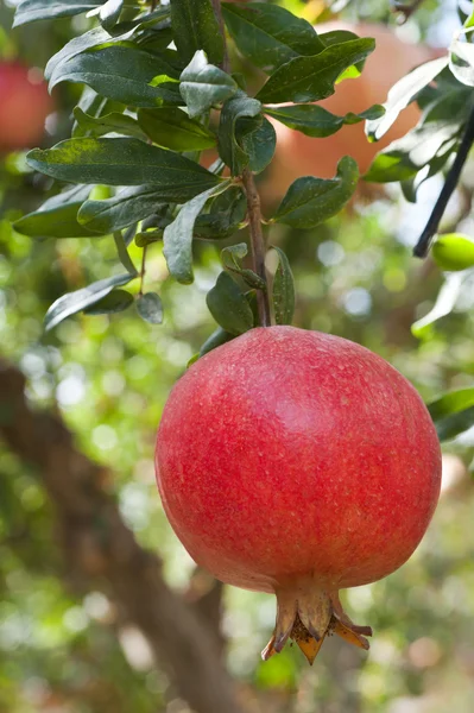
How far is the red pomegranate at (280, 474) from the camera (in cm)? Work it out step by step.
Edge pixels: (309, 330), (309, 662)
Physical size ≈ 10.1 cm
Size in pixels = 662 - 330 = 332 px
Focal length ≈ 2830 px
Depth = focal length · physical size / size in pixels = 2830 · 10.1 / 332 = 86.1 cm
